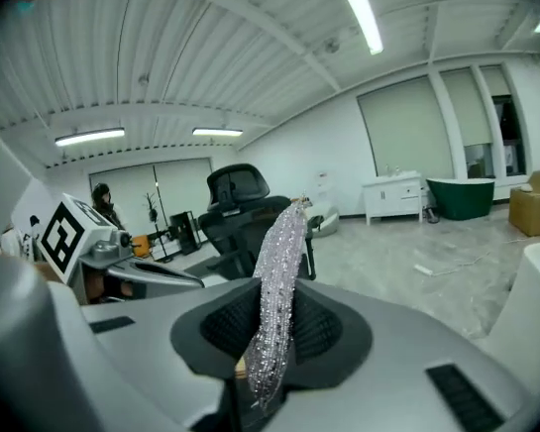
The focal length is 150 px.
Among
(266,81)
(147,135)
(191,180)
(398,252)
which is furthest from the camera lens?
(191,180)

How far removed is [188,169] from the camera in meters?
4.129

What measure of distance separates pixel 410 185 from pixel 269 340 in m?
2.872

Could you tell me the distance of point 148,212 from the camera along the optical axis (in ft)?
10.995

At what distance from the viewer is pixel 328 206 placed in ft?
9.573

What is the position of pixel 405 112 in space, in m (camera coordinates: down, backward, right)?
(-1.928, -1.806, 2.554)

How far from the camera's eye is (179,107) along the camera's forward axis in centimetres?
200.3

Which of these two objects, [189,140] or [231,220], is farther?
[189,140]

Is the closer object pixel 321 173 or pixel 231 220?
pixel 231 220

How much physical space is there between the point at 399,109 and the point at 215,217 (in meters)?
3.584

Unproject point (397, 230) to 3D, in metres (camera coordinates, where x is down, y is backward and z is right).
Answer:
(0.253, -1.877, 1.975)

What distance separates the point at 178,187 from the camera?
397.0 centimetres

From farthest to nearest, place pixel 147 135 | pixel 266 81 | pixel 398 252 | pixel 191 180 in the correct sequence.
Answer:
1. pixel 191 180
2. pixel 147 135
3. pixel 266 81
4. pixel 398 252

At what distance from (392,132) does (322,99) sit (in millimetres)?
1614

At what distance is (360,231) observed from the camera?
2330 mm

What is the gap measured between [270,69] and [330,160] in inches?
85.08

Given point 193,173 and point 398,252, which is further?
point 193,173

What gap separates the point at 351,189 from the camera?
2928 mm

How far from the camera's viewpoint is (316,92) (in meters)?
2.537

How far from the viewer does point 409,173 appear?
1.864 meters

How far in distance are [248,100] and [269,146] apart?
1.628 metres

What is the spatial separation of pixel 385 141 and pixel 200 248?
4910mm

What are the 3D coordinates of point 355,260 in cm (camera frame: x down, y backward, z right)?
(54.8, -162.6, 102.3)
